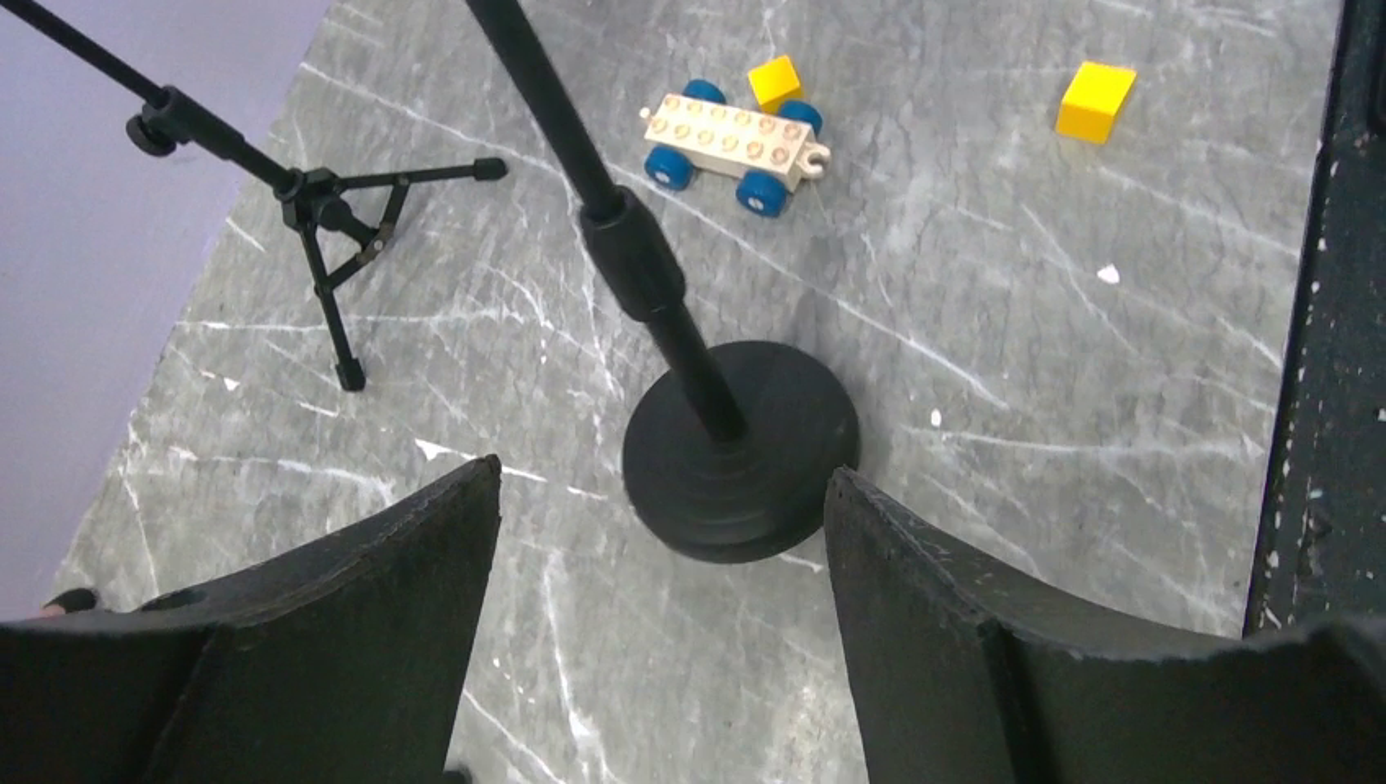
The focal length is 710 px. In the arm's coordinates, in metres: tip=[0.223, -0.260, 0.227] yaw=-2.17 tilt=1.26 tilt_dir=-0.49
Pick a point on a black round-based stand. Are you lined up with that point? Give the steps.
Black round-based stand: pixel (724, 497)
Going straight down, the gripper lands at: (827, 578)
Offset right in the picture: about -0.036 m
Offset up in the picture: about 0.032 m
Picture right, in the arm's axes = (cos(yaw), sin(yaw)) = (cos(-2.17), sin(-2.17)) = (-0.564, -0.826)
Picture up, in the arm's axes = (-sin(yaw), cos(yaw)) = (0.826, -0.564)
Move = offset right * picture right + offset up * picture up = -0.036 * (-0.564, -0.826) + 0.032 * (0.826, -0.564) = (0.047, 0.012) m
New position = tip + move = (0.223, -0.260) + (0.047, 0.012) = (0.270, -0.248) m
Distance to move = sqrt(0.047^2 + 0.012^2) = 0.049 m
Lined up (within 0.02 m)? 0.049 >= 0.02, so no
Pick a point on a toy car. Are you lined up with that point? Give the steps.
Toy car: pixel (737, 142)
Going straight down, the gripper lands at: (827, 578)
Offset right in the picture: about -0.030 m
Offset up in the picture: about 0.232 m
Picture right, in the arm's axes = (cos(yaw), sin(yaw)) = (cos(-2.17), sin(-2.17)) = (-0.564, -0.826)
Picture up, in the arm's axes = (-sin(yaw), cos(yaw)) = (0.826, -0.564)
Move = offset right * picture right + offset up * picture up = -0.030 * (-0.564, -0.826) + 0.232 * (0.826, -0.564) = (0.209, -0.106) m
New position = tip + move = (0.223, -0.260) + (0.209, -0.106) = (0.432, -0.366) m
Distance to move = sqrt(0.209^2 + (-0.106)^2) = 0.234 m
Lined up (within 0.02 m)? 0.234 >= 0.02, so no
